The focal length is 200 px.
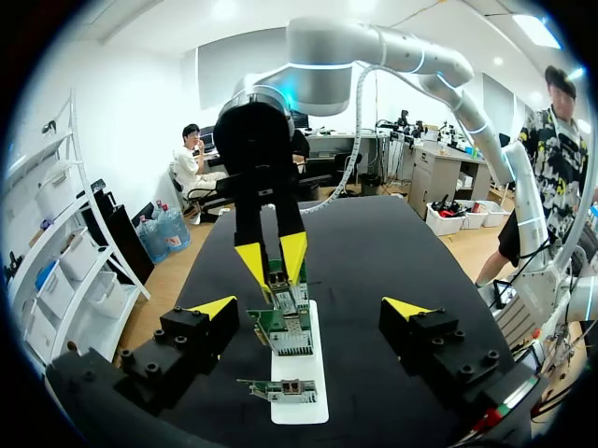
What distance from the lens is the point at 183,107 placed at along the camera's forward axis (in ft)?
7.294

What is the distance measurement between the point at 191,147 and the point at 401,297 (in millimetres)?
2219

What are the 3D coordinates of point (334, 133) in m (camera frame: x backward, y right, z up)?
(-2.361, 0.356, 1.259)

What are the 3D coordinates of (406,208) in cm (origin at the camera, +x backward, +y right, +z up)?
(-62.4, 34.6, 6.9)

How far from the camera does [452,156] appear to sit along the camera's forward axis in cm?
147.0

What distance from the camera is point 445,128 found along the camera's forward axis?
2.082m

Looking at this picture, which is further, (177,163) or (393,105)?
(393,105)

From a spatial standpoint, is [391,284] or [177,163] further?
[177,163]

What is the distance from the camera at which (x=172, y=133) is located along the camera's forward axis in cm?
209.8

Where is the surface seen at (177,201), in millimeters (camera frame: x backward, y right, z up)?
(-2402, -1896, 399)

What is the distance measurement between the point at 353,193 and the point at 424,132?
3.940 feet

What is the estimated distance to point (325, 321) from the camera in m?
0.323

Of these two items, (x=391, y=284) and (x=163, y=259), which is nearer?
(x=391, y=284)

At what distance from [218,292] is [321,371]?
0.274 metres

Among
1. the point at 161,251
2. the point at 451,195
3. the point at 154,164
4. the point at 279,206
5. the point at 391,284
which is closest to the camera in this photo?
the point at 279,206

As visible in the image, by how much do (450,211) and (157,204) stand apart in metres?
3.066

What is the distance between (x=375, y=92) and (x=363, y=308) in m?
3.043

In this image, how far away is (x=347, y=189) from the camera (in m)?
2.542

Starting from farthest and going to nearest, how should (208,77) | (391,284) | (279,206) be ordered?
(208,77)
(391,284)
(279,206)

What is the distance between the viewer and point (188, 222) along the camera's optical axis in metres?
2.186

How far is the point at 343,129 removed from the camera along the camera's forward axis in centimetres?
253.7

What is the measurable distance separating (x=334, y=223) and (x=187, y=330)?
54.1 centimetres

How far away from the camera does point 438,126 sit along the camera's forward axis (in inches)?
87.87
